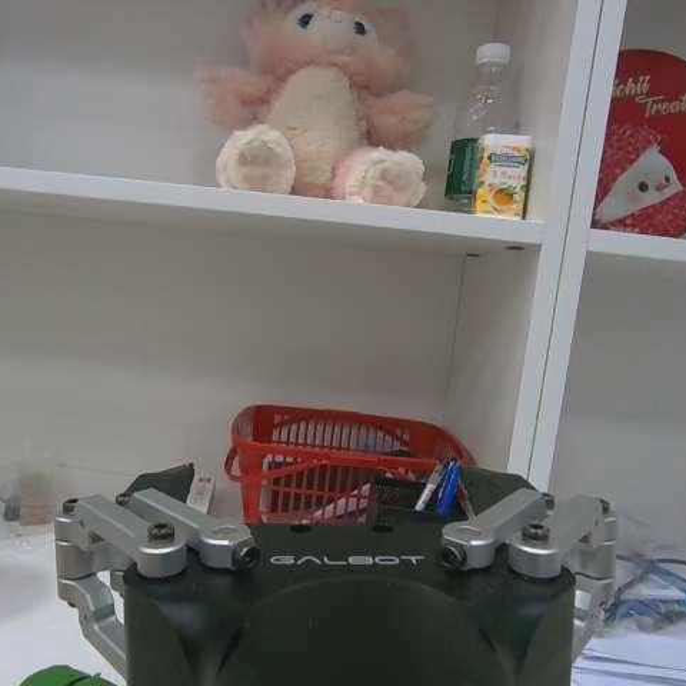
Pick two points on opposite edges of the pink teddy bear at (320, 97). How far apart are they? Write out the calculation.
Actual size ≈ 23.2 cm
Edges: (205, 88), (432, 107)
Size in pixels = √((432 − 205)² + (107 − 88)²) = 228 px
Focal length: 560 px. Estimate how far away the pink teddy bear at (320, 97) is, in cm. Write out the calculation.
Distance from the camera = focal length × actual size ÷ size in pixels = 560 × 23.2 ÷ 228 = 57.0 cm
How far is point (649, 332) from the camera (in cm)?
70.6
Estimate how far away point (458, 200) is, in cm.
55.0
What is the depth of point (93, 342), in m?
0.711
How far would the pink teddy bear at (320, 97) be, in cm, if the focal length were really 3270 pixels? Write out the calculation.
Distance from the camera = focal length × actual size ÷ size in pixels = 3270 × 23.2 ÷ 228 = 332.7 cm
